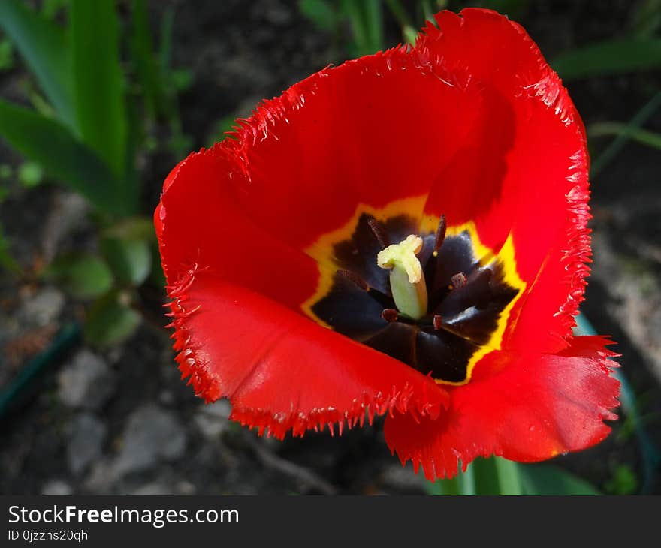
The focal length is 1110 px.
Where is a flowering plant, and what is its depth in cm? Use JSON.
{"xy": [399, 253], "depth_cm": 21.8}
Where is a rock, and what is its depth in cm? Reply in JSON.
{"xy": [150, 440], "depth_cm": 34.6}
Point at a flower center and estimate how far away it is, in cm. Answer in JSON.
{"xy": [418, 293], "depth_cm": 22.5}
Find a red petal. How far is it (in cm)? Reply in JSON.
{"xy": [517, 171], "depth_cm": 21.5}
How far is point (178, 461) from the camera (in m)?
0.342
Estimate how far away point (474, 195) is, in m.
0.229
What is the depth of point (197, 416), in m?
0.348
